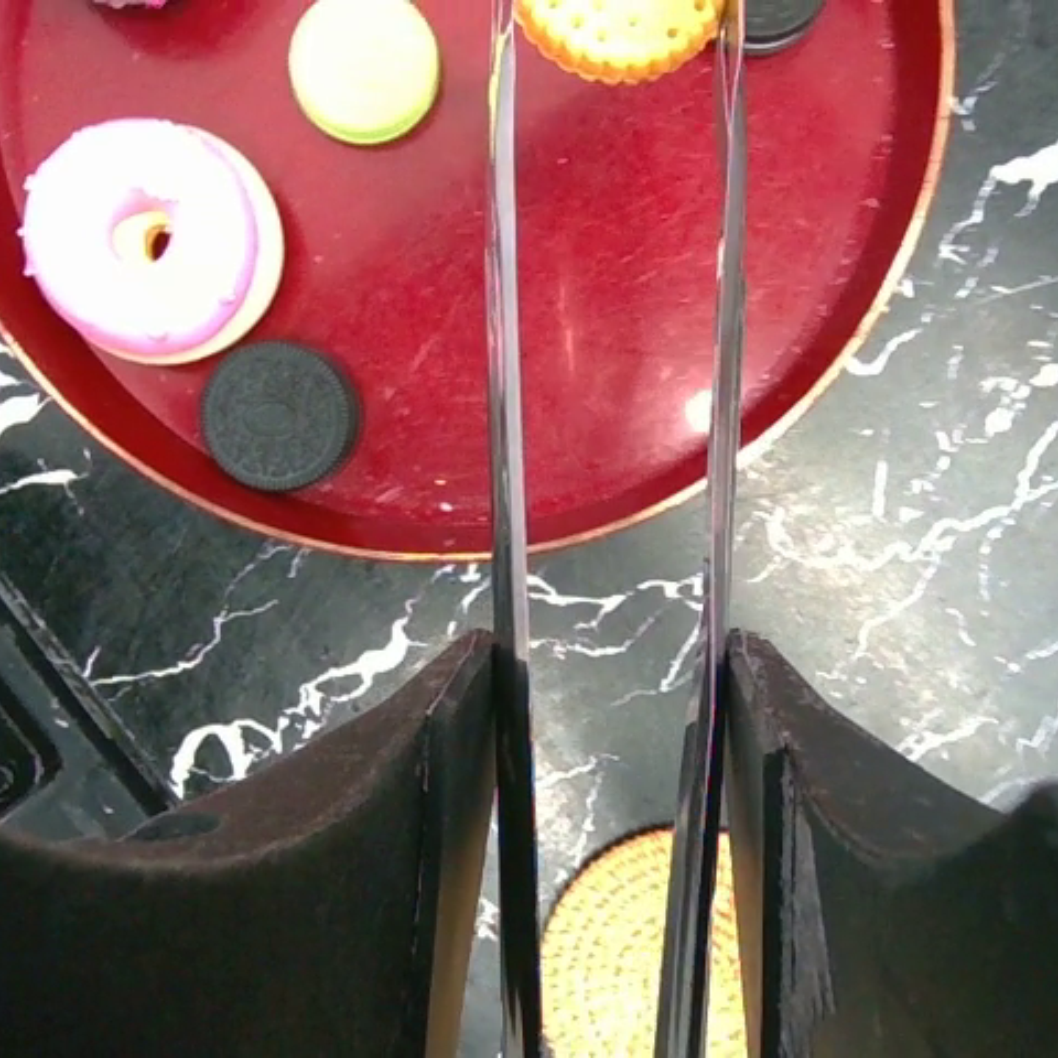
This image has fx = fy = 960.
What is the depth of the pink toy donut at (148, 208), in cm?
27.0
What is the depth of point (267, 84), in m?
0.294
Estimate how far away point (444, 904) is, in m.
0.103
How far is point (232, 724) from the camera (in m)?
0.302
